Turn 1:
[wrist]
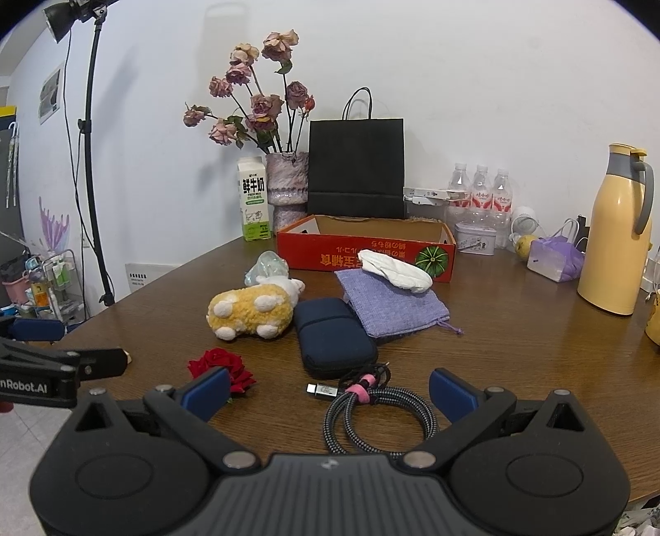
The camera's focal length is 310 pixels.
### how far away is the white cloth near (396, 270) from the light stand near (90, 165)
930 millimeters

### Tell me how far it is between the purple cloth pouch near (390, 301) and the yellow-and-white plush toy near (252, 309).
162 millimeters

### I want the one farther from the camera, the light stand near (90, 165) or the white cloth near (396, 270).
The light stand

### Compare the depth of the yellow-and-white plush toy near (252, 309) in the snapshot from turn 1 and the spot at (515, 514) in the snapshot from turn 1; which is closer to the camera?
The spot at (515, 514) in the snapshot from turn 1

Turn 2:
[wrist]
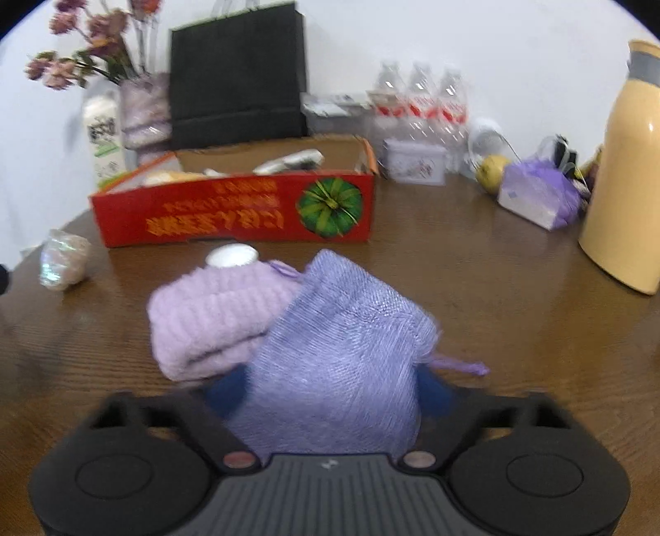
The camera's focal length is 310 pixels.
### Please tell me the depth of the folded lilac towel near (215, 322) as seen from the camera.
149 millimeters

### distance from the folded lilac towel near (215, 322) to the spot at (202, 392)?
62 millimeters

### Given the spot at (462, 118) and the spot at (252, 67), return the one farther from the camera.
The spot at (462, 118)

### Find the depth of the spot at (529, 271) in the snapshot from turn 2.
257 millimeters

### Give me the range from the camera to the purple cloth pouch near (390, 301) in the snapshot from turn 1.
362 millimeters

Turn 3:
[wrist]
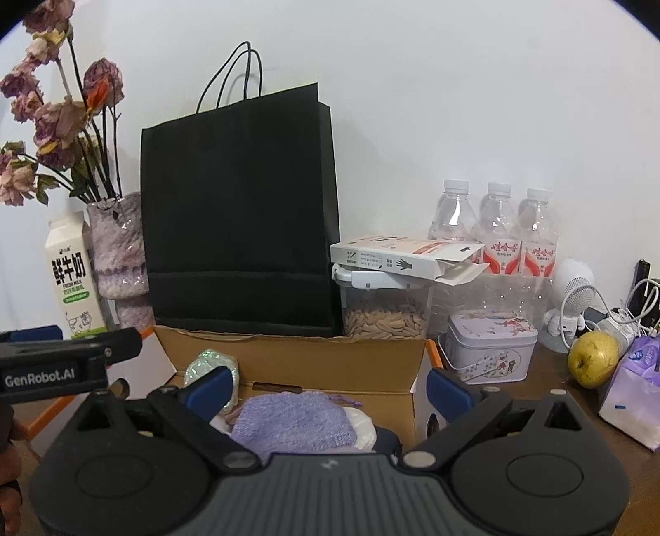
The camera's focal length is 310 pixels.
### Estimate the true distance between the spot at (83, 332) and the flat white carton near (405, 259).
484 millimeters

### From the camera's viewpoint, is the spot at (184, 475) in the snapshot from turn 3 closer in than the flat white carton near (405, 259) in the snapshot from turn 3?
Yes

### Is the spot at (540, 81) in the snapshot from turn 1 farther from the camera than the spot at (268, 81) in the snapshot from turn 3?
Yes

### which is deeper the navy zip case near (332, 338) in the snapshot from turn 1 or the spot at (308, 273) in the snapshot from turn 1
The spot at (308, 273) in the snapshot from turn 1

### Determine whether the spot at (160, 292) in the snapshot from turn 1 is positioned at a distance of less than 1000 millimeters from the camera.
Yes

